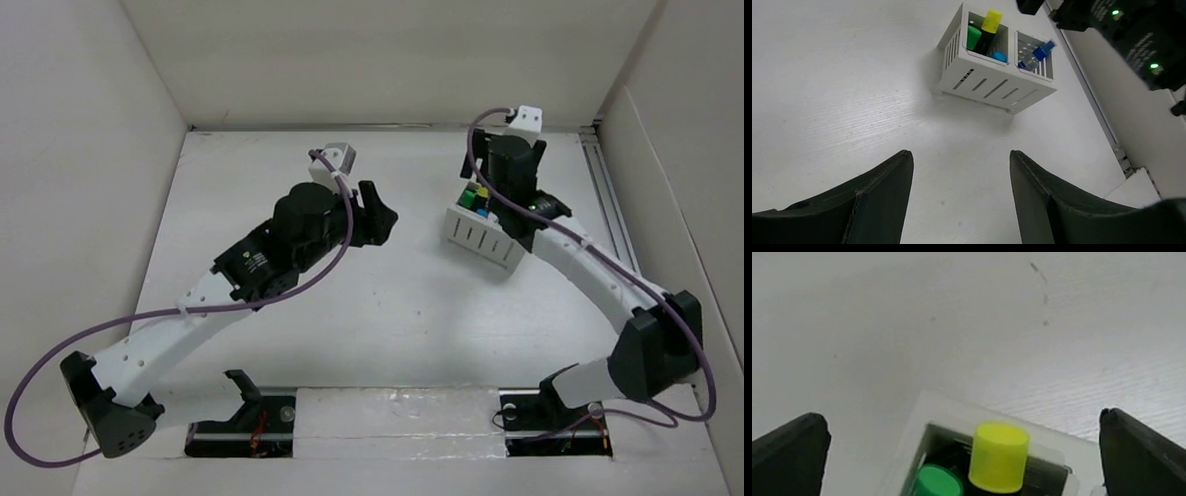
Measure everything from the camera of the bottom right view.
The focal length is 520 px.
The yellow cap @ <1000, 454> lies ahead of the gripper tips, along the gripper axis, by 3.5cm.
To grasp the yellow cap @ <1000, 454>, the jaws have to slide right.
